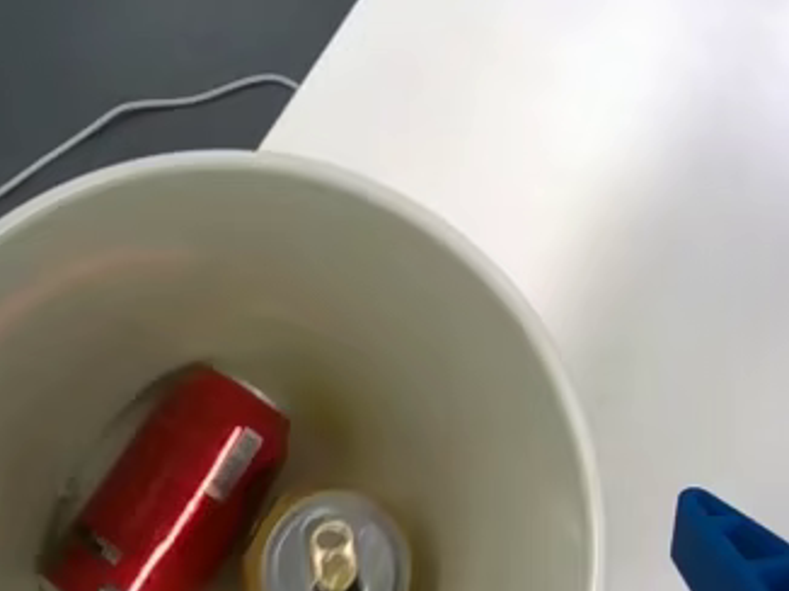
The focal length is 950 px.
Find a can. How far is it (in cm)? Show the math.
Position in the image: (197, 473)
Edges: (116, 463), (235, 547)
Size in the image = √((235 − 116)² + (547 − 463)²) = 146 px
Real size ≈ 6.4 cm
Distance = focal length × real size ÷ size in the image = 950 × 6.4 ÷ 146 = 41.6 cm
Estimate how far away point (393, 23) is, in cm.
59.6
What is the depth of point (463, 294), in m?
0.289
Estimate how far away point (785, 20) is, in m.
0.639
